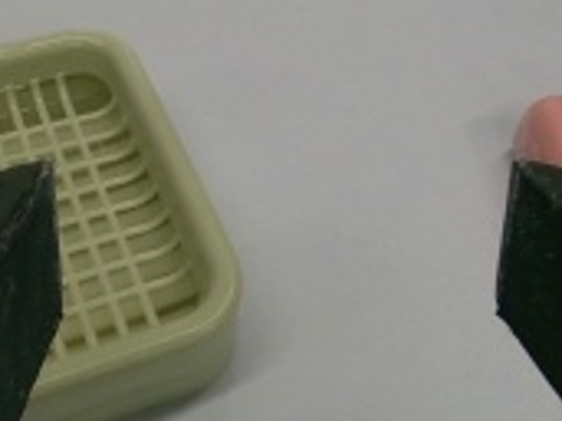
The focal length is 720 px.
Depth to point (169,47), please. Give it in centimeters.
28.5

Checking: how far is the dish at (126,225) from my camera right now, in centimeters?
21.7

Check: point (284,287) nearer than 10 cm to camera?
no

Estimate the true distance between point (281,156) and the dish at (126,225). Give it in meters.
0.069

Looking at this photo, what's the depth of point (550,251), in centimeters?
9.4

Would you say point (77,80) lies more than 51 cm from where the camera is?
no

